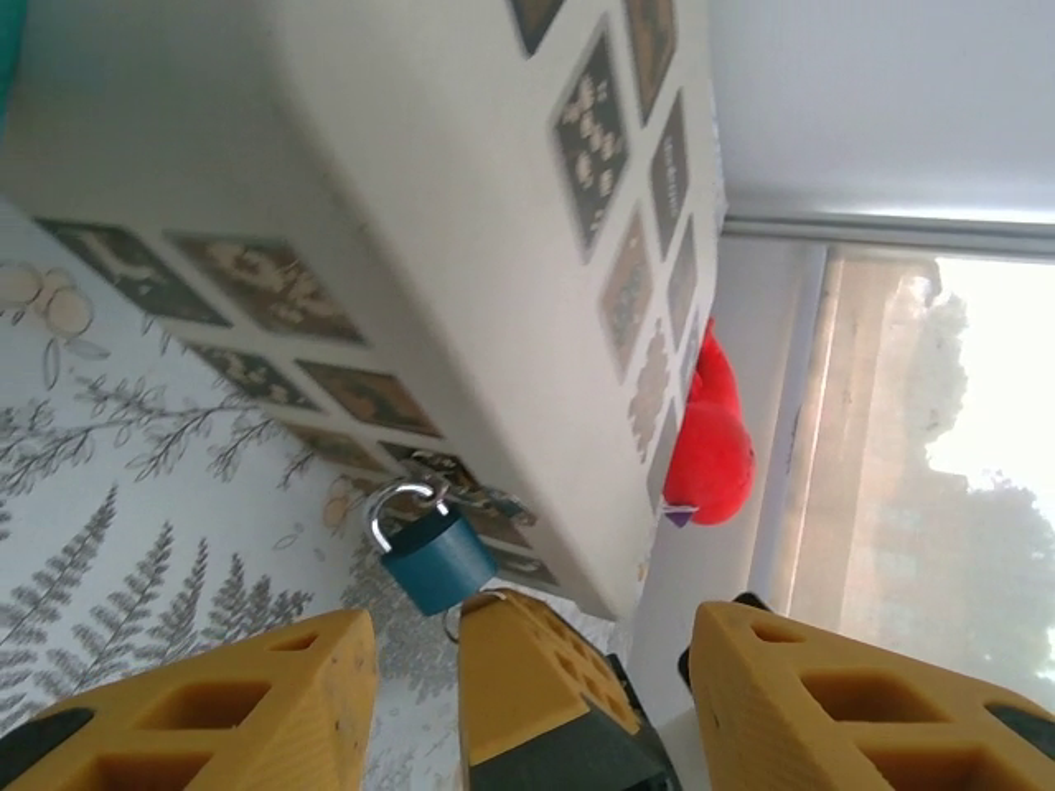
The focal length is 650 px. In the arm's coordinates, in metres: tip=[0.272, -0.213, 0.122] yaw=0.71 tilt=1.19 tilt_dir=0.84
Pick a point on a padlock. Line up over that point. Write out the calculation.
Padlock: at (437, 559)
Spot straight below the gripper: (64, 513)
Offset right in the picture ≈ 0.054 m
Offset up in the picture ≈ -0.031 m
Picture right, in the arm's axes = (cos(yaw), sin(yaw)) = (cos(0.71), sin(0.71)) = (0.758, 0.652)
Picture up, in the arm's axes = (-sin(yaw), cos(yaw)) = (-0.652, 0.758)
Move = offset right × picture right + offset up × picture up = 0.054 × (0.758, 0.652) + (-0.031) × (-0.652, 0.758) = (0.061, 0.012) m
New position = tip + move = (0.272, -0.213) + (0.061, 0.012) = (0.333, -0.201) m
Distance to move = √(0.061² + 0.012²) = 0.062 m
Lined up before the move (within 0.02 m)? 0.062 ≥ 0.02, so no
